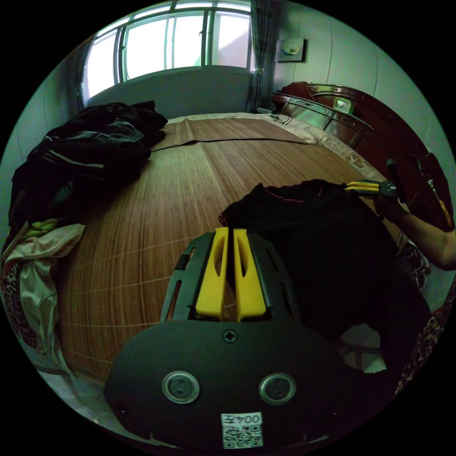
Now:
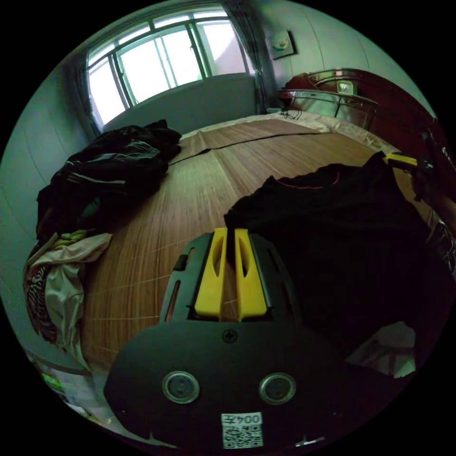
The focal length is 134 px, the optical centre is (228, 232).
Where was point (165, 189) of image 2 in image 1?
[146, 179]
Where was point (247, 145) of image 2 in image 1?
[235, 143]
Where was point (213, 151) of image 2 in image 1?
[200, 144]
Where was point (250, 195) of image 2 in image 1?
[239, 201]
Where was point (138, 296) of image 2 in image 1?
[122, 301]
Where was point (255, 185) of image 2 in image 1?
[243, 190]
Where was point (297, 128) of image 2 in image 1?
[285, 134]
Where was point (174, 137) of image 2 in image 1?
[159, 121]
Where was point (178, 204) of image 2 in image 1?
[162, 199]
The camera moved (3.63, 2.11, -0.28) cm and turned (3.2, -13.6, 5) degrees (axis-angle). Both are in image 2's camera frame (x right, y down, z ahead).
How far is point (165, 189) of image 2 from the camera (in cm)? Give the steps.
Same point in image 1: (146, 179)
Lens distortion: too large to triangulate
Estimated depth: about 38.9 cm
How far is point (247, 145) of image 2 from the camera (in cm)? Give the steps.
Same point in image 1: (235, 143)
Lens distortion: too large to triangulate
Estimated depth: about 49.6 cm
